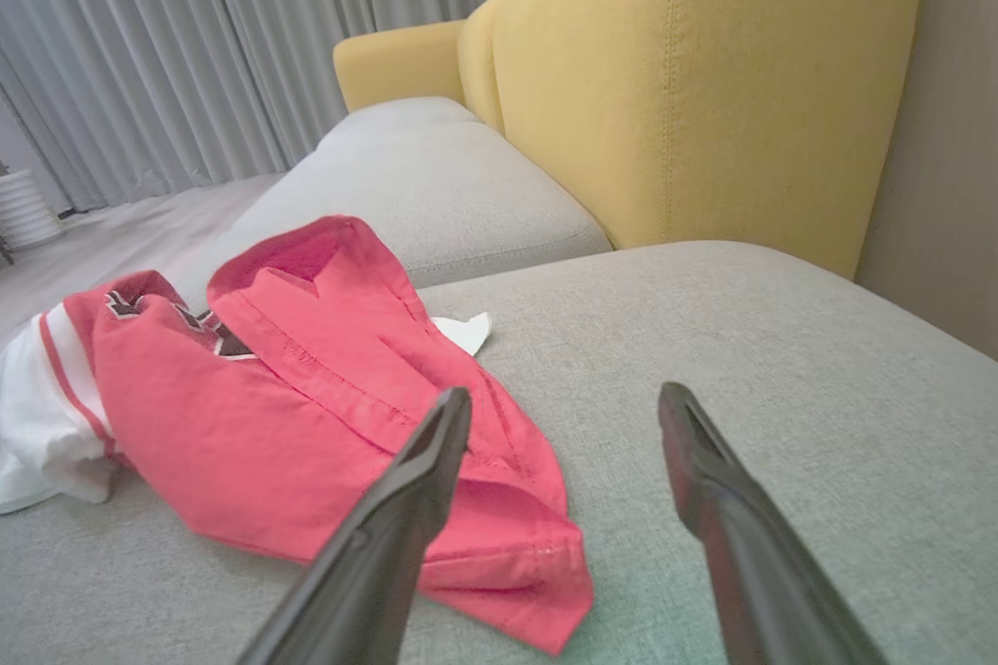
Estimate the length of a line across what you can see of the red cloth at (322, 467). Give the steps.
Real size ~ 12.2 cm
Edges: (230, 544), (462, 351)
Size in pixels = sqrt((462 - 230)**2 + (544 - 351)**2) = 302 px
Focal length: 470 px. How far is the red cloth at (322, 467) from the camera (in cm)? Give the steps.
Depth = focal length * real size / size in pixels = 470 * 12.2 / 302 = 19.0 cm
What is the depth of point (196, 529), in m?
0.164
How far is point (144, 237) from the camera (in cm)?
215.5
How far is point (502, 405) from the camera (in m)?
0.206
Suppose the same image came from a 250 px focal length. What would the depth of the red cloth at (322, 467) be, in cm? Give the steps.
Depth = focal length * real size / size in pixels = 250 * 12.2 / 302 = 10.1 cm
